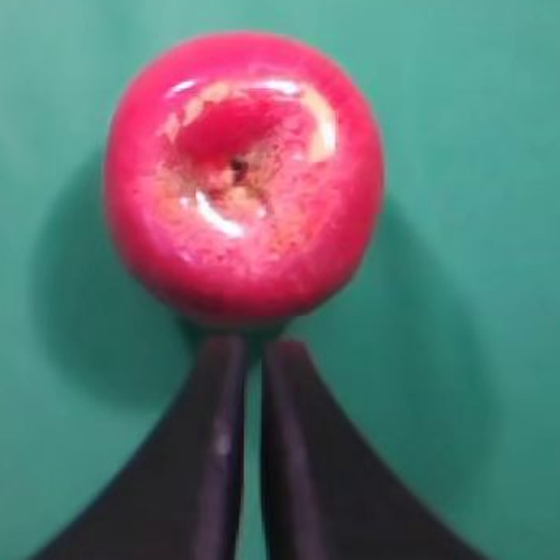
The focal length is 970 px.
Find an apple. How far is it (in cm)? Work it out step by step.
Position in the image: (243, 180)
Opposite edges: (243, 32), (243, 326)
Size in pixels = 326 - 32 = 294 px
Physical size: about 6.1 cm
Depth = focal length * physical size / size in pixels = 970 * 6.1 / 294 = 20.1 cm
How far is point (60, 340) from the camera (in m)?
0.25
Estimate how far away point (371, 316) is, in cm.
26.2
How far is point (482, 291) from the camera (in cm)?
26.7
